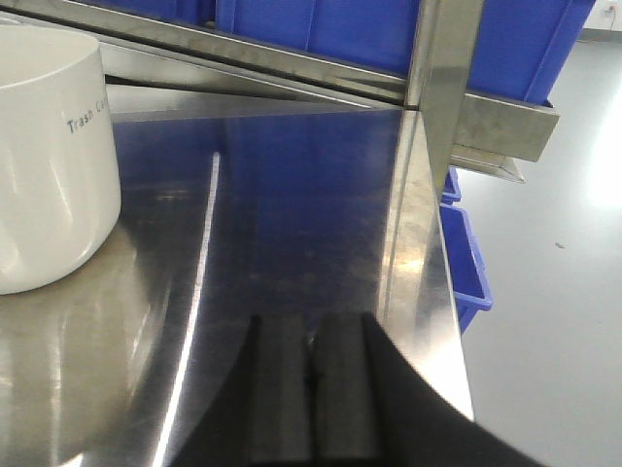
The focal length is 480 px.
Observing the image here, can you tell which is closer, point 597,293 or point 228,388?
point 228,388

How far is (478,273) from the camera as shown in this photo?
1023 millimetres

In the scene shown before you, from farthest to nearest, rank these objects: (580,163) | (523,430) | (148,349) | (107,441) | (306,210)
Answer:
(580,163) → (523,430) → (306,210) → (148,349) → (107,441)

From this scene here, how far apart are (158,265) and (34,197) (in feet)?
0.261

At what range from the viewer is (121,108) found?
52.0 centimetres

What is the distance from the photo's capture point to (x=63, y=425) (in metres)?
0.208

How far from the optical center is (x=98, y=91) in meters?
0.267

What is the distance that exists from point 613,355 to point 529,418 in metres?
0.395

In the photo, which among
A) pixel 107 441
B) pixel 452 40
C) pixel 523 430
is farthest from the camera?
pixel 523 430

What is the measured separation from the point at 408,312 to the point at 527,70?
0.425 m

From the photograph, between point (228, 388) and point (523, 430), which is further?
point (523, 430)

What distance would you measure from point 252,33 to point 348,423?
23.84 inches

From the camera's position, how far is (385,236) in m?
0.339

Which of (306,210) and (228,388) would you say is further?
(306,210)

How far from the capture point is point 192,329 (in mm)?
257

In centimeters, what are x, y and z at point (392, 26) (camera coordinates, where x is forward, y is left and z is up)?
(56.8, -9.6, 22.4)

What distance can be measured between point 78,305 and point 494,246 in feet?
5.494

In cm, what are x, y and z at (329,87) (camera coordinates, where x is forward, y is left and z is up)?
(58.2, -2.4, 15.8)

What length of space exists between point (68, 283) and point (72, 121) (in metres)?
0.095

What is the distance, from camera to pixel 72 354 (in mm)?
240

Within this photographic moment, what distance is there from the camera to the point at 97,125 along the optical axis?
0.892ft

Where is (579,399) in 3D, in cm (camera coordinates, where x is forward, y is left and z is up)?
(119.6, -66.2, -44.7)

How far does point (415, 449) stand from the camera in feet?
0.211
